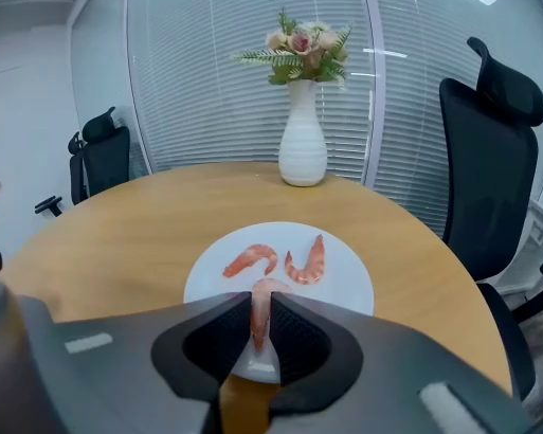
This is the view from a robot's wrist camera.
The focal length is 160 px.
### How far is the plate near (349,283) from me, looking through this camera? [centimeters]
Somewhere near 12 cm.

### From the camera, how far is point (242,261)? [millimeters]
Around 147 mm.

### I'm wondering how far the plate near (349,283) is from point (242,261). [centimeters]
My estimate is 10 cm.

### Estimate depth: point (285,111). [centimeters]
That's 46 cm.

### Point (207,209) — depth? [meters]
Looks like 0.26 m.

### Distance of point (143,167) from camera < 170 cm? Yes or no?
yes

